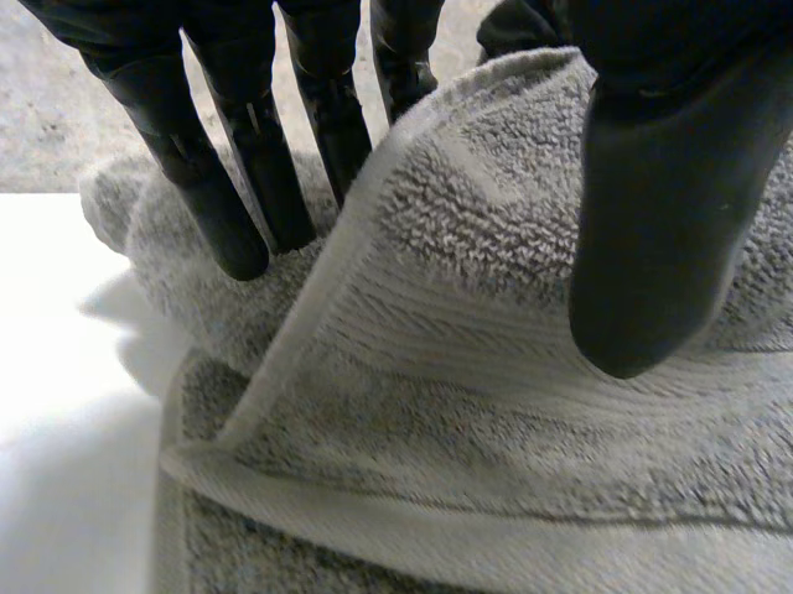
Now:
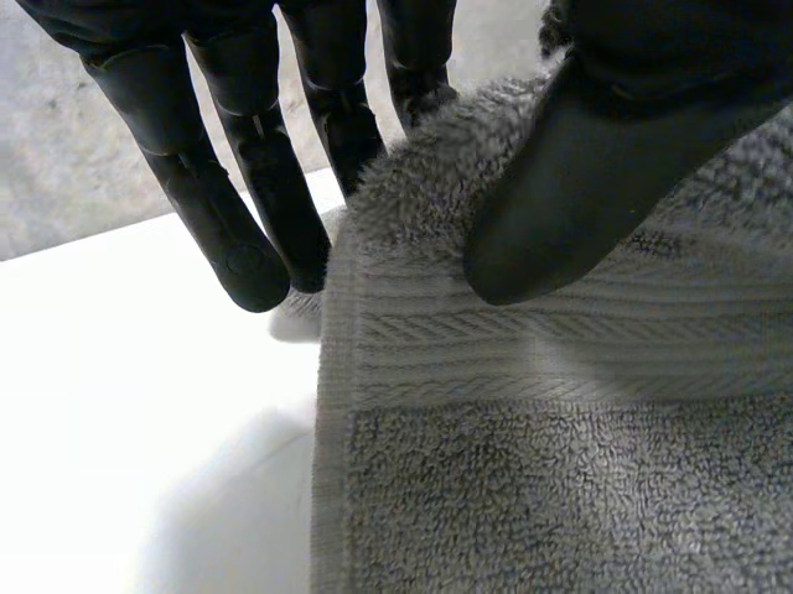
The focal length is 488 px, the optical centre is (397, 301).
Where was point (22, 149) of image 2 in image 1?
out of view
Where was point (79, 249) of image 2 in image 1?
out of view
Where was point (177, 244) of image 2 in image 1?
[15, 223]
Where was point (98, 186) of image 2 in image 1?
out of view
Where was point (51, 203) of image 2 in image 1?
out of view
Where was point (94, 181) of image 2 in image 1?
out of view
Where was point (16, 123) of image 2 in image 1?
out of view
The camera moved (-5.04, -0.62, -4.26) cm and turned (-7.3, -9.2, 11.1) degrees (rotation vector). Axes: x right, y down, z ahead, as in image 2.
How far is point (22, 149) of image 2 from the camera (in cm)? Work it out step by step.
Match in image 1: out of view, so can't triangulate
Estimated depth ≈ 53.2 cm
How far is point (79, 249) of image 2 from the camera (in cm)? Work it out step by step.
Match in image 1: out of view, so can't triangulate
Estimated depth ≈ 54.8 cm
